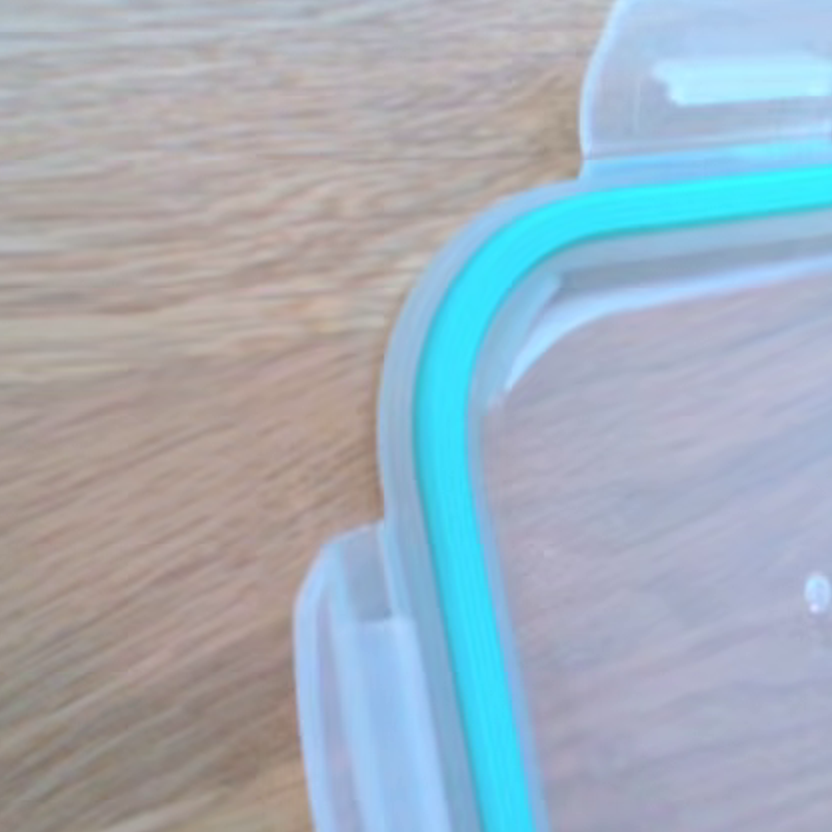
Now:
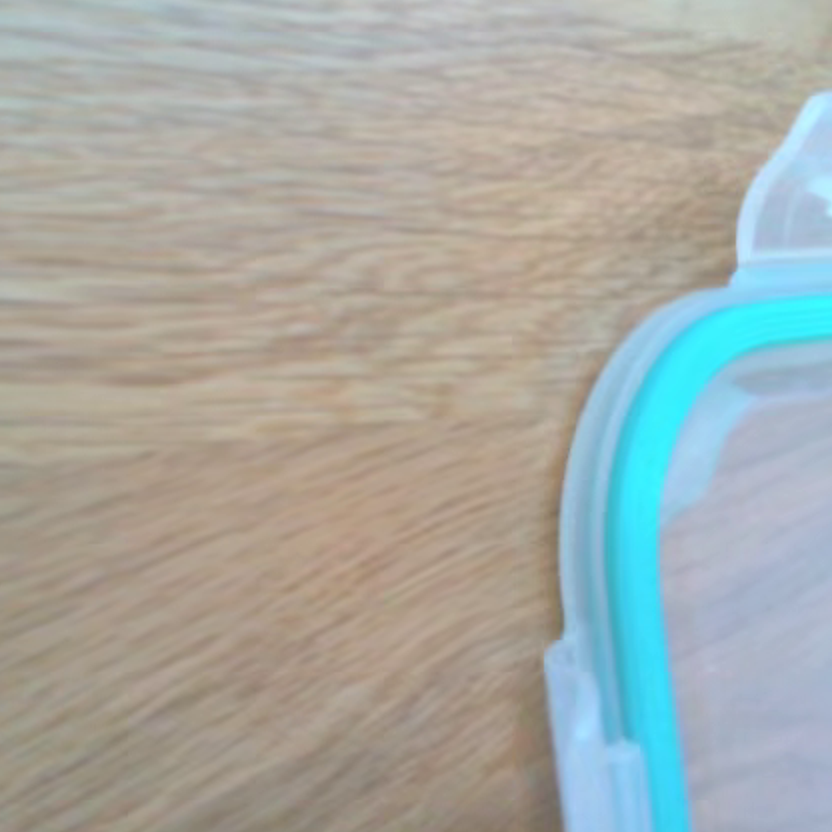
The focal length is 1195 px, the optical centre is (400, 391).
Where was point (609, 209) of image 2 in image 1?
[569, 124]
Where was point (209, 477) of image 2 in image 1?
[190, 386]
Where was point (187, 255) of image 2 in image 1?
[157, 202]
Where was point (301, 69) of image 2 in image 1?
[250, 32]
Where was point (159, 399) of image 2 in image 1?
[141, 324]
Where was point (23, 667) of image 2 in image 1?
[41, 543]
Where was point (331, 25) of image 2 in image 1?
out of view
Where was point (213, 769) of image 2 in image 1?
[212, 624]
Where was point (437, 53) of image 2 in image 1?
[382, 2]
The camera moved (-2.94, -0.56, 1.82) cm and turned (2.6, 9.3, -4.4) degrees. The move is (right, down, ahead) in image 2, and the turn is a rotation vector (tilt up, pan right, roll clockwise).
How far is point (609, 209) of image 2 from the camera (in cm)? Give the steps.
Match in image 1: (569, 124)
Lens distortion: small
With the camera's turn undone = (569, 124) rotated by (-2.6, -9.3, 4.4) degrees = (391, 189)
Shift in x = 391 - 609 = -218 px
Pixels from centre = 391 - 400 = -9 px
Depth = (focal length × move right - pixels from centre × move ahead) / shift = (1195 × (-2.94) - (-9) × 1.82) / (-218) = (-3513.3 - (-16.38)) / (-218) = -3496.92 / (-218) = 16.0 cm
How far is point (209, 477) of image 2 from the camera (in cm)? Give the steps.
Match in image 1: (190, 386)
Lens distortion: small
With the camera's turn undone = (190, 386) rotated by (-2.6, -9.3, 4.4) degrees = (-19, 417)
Shift in x = -19 - 209 = -228 px
Pixels from centre = -19 - 400 = -419 px
Depth = (focal length × move right - pixels from centre × move ahead) / shift = (1195 × (-2.94) - (-419) × 1.82) / (-228) = (-3513.3 - (-762.58)) / (-228) = -2750.72 / (-228) = 12.1 cm
